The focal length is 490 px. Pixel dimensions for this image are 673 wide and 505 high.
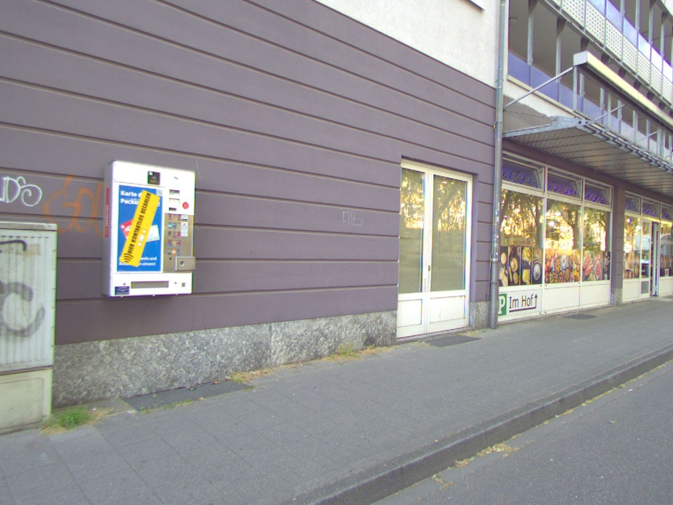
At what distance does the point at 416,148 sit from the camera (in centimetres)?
674

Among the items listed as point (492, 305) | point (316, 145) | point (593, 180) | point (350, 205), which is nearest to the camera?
point (316, 145)

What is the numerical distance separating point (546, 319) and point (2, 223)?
8.75m

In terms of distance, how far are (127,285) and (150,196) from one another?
2.32 feet

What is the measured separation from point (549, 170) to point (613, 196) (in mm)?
3822

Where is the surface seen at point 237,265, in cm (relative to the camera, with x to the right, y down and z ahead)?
(-99, 12, 488)

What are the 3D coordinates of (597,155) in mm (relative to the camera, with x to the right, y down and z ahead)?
(5279, -1889, 9815)

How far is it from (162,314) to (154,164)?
4.17ft

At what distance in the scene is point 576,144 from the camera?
29.3ft

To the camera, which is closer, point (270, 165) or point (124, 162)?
point (124, 162)

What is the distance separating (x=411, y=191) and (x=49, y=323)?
15.9 feet

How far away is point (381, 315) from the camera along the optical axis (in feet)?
20.7

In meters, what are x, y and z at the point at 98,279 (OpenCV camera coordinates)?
(-1.93, 0.21, 3.99)

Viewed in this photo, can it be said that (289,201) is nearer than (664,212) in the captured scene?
Yes

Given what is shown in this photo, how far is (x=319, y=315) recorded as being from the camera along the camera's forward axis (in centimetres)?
559

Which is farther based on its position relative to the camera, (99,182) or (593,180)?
(593,180)

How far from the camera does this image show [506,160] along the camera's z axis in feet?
31.5

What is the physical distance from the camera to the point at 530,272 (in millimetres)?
9366

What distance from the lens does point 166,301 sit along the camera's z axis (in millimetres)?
4357

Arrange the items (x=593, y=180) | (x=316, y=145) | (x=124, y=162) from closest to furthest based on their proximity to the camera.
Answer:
(x=124, y=162)
(x=316, y=145)
(x=593, y=180)

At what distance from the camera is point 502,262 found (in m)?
8.66

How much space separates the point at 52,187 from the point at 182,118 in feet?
4.13

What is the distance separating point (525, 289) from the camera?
922cm
